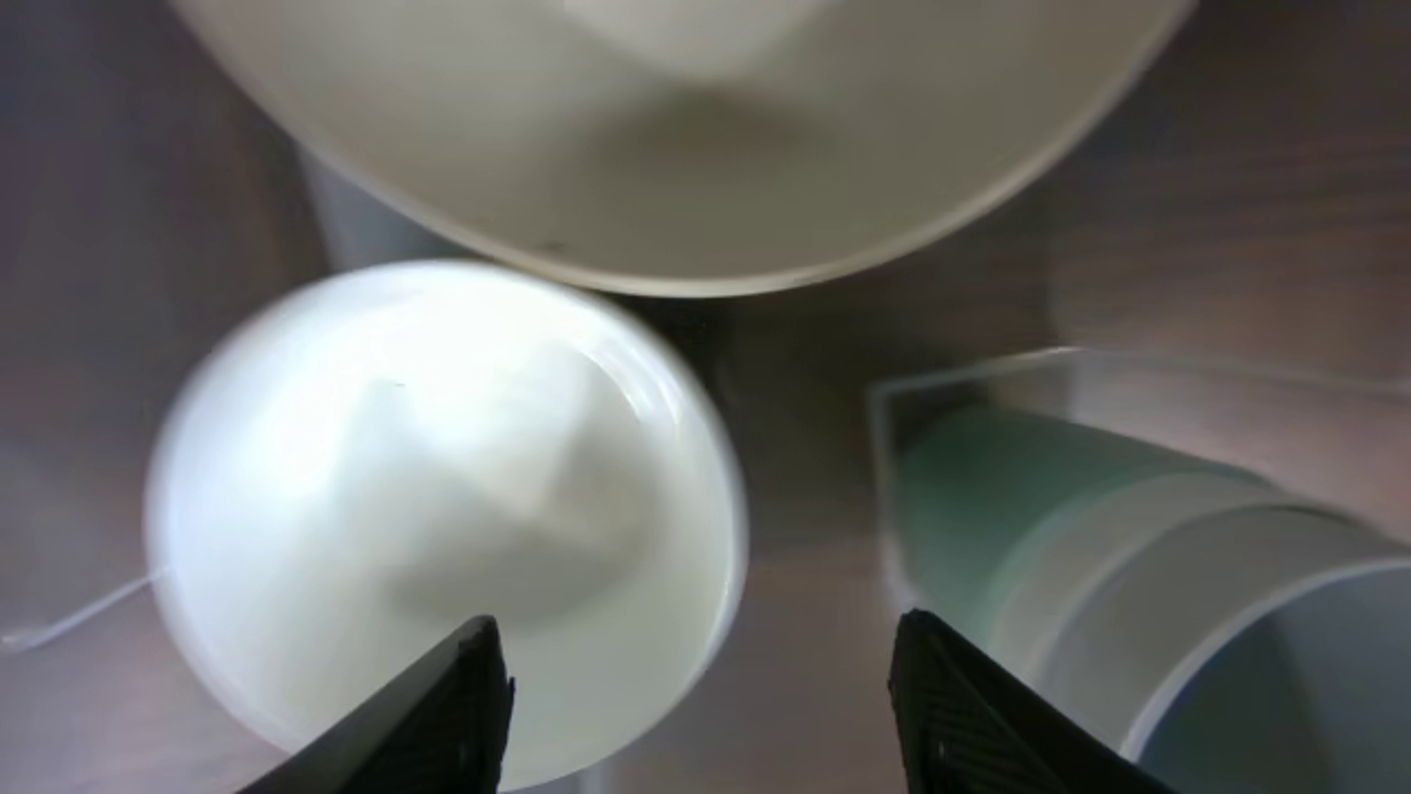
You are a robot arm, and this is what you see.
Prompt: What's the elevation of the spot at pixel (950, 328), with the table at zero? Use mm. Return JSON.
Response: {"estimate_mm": 0}

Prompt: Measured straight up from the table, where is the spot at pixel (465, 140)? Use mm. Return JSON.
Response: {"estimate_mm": 54}

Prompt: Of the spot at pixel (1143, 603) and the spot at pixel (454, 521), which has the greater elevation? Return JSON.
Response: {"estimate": "spot at pixel (1143, 603)"}

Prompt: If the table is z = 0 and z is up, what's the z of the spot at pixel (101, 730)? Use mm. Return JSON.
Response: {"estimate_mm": 0}

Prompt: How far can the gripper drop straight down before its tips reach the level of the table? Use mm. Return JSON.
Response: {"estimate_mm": 130}

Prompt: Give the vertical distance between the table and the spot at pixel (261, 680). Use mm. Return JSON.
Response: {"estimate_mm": 70}

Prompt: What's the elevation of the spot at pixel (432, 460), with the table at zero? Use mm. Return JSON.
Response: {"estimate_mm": 27}

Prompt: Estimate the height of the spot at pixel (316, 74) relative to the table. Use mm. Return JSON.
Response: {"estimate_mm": 64}

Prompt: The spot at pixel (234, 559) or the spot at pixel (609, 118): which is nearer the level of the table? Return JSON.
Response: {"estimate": "spot at pixel (609, 118)"}

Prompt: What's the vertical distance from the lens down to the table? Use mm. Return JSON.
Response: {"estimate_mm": 214}

